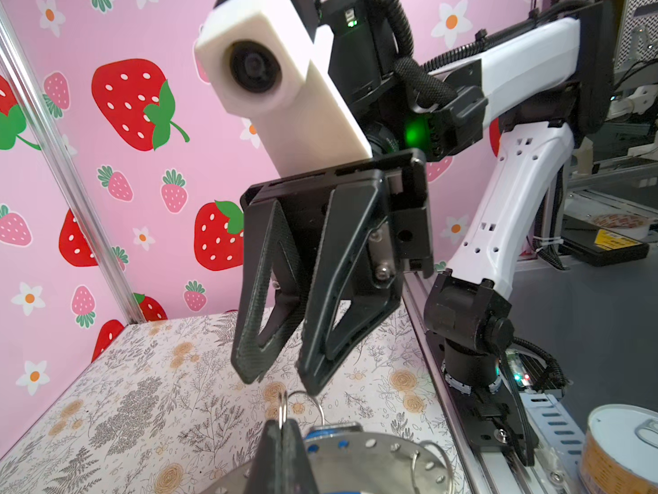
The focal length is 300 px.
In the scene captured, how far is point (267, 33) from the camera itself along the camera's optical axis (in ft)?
0.335

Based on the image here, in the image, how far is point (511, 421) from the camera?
383 mm

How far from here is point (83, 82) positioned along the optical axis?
1.912 ft

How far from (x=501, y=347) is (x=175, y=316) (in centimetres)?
76.9

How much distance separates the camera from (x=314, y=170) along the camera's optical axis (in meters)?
0.160

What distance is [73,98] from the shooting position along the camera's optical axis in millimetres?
592

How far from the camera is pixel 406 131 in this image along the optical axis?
24.6 cm

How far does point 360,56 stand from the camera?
186 mm

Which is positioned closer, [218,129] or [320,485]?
[320,485]

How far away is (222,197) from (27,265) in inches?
16.76

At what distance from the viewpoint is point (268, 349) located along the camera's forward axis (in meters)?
0.127

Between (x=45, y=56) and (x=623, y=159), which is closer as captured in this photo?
(x=45, y=56)

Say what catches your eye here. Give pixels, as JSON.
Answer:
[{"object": "tin can", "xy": [650, 459]}, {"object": "keyring", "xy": [433, 479]}, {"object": "small wire ring", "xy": [282, 406]}]

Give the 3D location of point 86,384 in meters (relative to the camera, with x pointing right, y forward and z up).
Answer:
(-0.512, 0.548, -0.271)

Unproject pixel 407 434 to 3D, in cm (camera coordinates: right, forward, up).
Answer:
(9.7, 39.2, -22.4)

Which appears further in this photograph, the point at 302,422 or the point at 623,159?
the point at 623,159

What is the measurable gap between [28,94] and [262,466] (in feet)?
2.904

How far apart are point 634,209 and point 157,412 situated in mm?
1094
